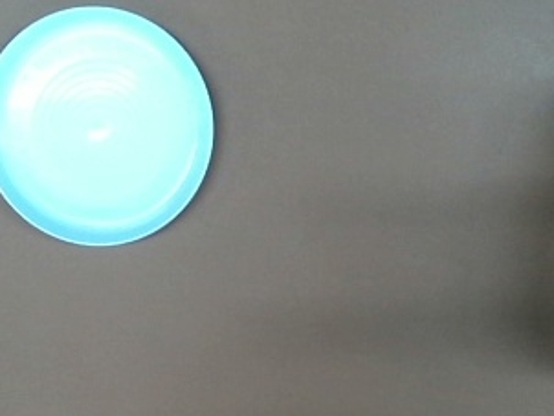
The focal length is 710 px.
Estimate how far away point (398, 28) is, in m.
0.563
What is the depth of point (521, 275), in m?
0.605
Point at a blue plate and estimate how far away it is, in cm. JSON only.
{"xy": [98, 116], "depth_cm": 57.5}
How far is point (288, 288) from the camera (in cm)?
61.0
